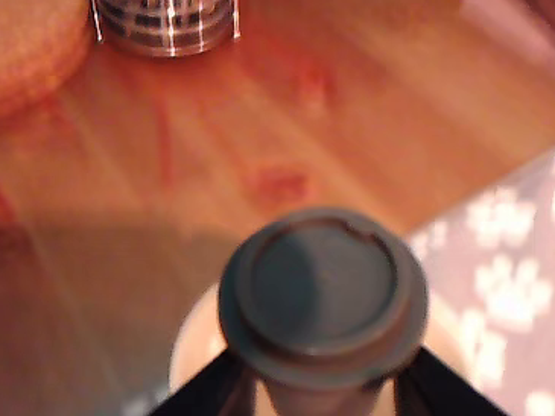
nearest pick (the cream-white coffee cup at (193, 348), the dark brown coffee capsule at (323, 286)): dark brown coffee capsule
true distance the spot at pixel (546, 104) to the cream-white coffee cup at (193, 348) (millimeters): 294
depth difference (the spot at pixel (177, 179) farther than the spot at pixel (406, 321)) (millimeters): 235
